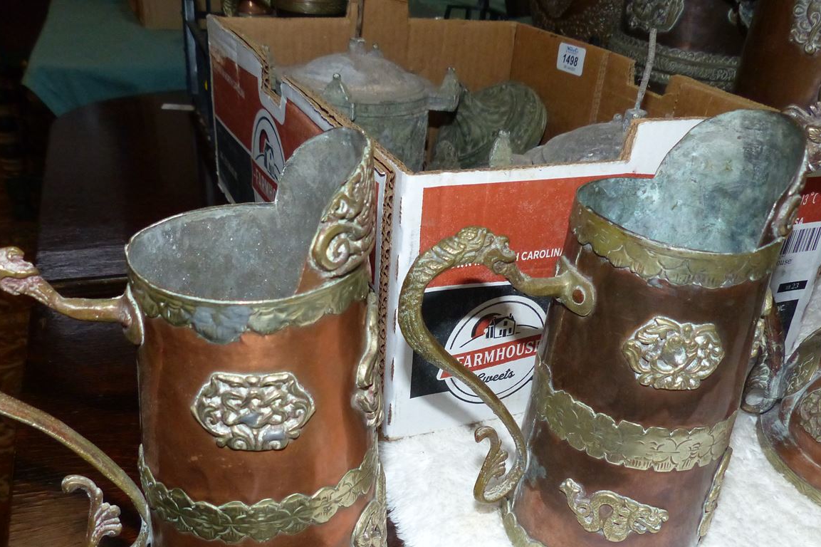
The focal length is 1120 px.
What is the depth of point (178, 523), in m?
0.584
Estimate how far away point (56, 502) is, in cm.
73.6
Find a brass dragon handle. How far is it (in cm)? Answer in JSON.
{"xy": [438, 356], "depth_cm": 64.0}
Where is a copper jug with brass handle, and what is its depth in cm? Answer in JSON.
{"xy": [636, 356], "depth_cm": 62.9}
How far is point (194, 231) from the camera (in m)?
0.602
